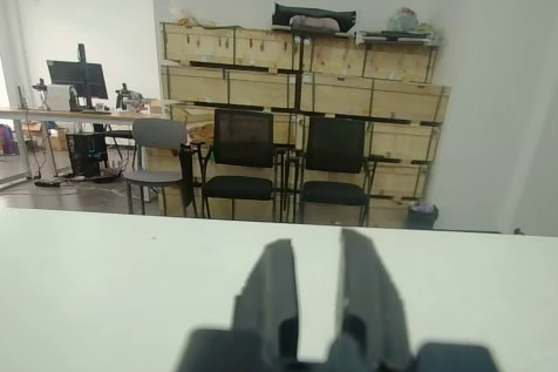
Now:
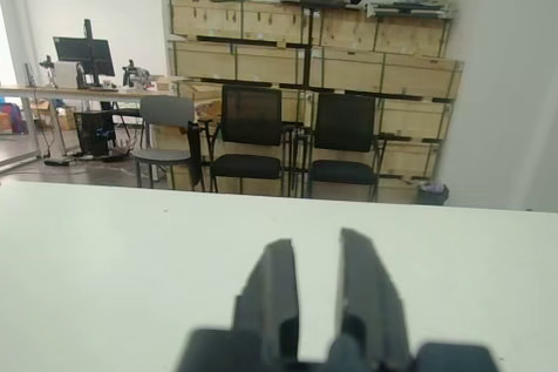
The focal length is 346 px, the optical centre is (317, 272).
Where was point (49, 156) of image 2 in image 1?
[40, 177]
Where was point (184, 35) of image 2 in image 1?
[177, 61]
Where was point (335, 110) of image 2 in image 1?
[326, 133]
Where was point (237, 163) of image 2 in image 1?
[229, 184]
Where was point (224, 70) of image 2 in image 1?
[217, 95]
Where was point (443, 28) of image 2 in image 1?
[429, 55]
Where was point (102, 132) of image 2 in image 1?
[94, 153]
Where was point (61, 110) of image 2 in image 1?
[53, 132]
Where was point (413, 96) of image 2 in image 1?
[401, 120]
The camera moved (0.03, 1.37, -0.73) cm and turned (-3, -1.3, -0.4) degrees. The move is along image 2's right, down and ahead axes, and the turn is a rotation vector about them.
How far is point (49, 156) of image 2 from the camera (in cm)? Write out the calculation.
Same point in image 1: (40, 177)
Lens distortion: small
Corrected for the turn = (40, 177) rotated by (3, 1.3, 0.4) degrees = (49, 157)
Disparity in y = 157 - 156 = 1 px, too small to triangulate
Estimated depth ≈ 333.5 cm
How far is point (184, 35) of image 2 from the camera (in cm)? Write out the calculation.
Same point in image 1: (177, 61)
Lens distortion: small
Corrected for the turn = (177, 61) rotated by (3, 1.3, 0.4) degrees = (183, 36)
Disparity in x = 183 - 184 = -1 px, too small to triangulate
Estimated depth ≈ 238.6 cm
